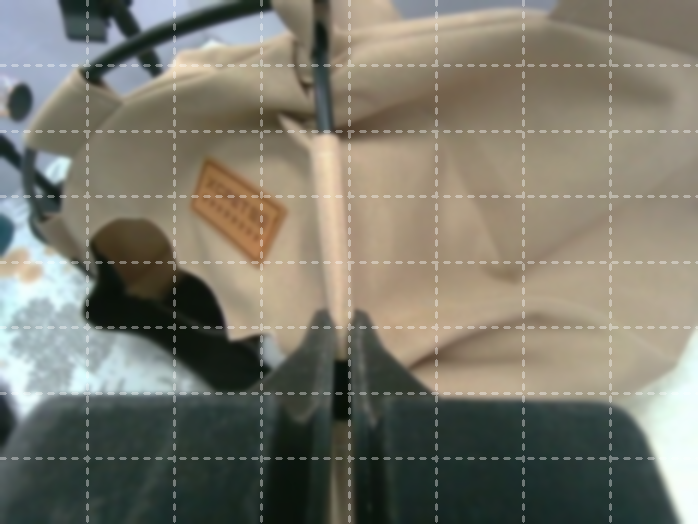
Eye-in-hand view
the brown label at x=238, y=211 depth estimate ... 20 centimeters.
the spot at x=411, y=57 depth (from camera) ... 15 centimeters.
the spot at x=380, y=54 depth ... 15 centimeters.
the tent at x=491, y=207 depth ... 20 centimeters.
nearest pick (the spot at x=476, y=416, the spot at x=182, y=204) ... The spot at x=476, y=416.
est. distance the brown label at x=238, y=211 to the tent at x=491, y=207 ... 12 centimeters.
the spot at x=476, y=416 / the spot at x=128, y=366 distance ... 50 centimeters.
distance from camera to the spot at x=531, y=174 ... 19 centimeters.
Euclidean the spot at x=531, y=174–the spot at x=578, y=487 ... 18 centimeters.
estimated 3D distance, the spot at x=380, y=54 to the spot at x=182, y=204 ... 13 centimeters.
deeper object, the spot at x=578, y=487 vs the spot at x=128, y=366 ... The spot at x=128, y=366.
